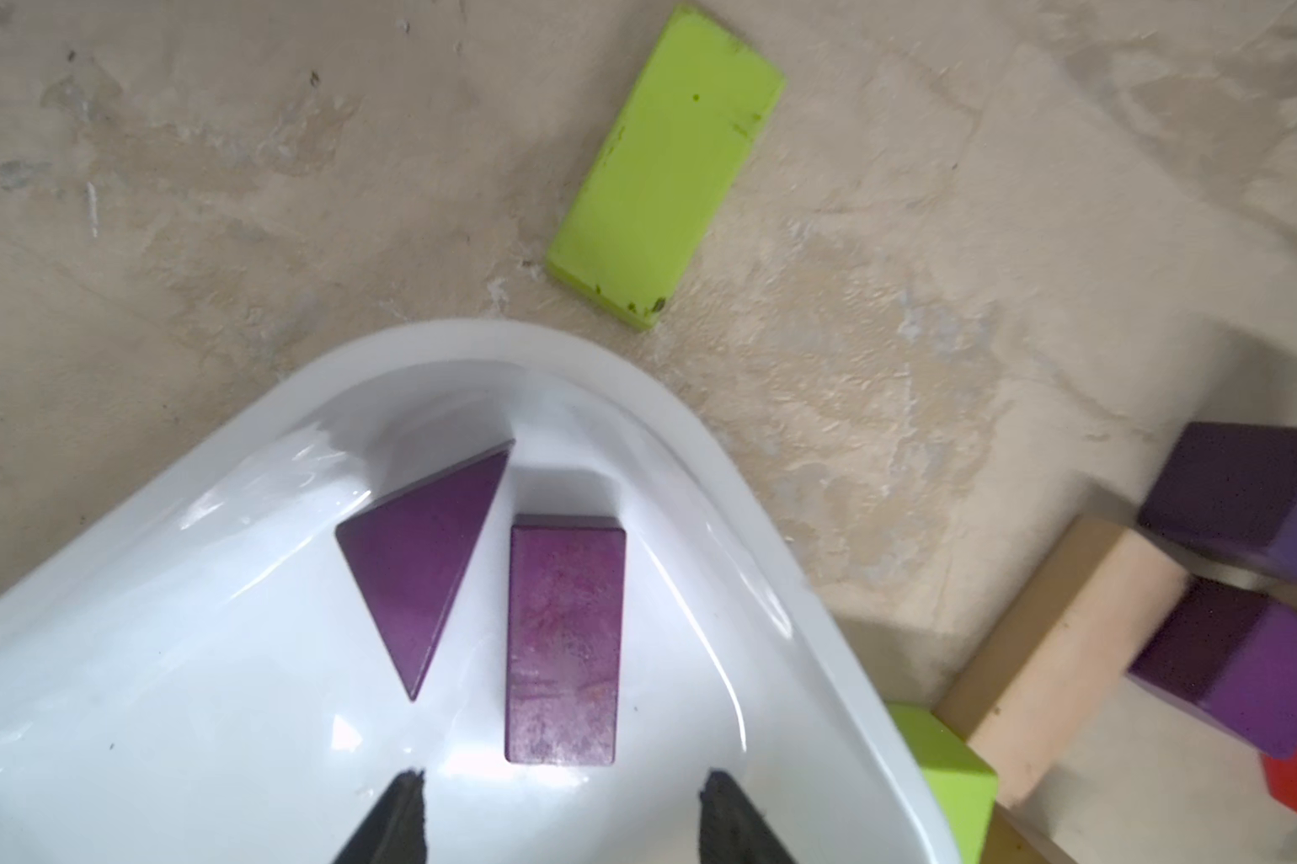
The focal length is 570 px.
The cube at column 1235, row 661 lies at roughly thirteen centimetres from the camera.
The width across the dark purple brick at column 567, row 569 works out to three centimetres.
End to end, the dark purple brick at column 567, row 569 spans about six centimetres.
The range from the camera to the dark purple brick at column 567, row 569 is fourteen centimetres.
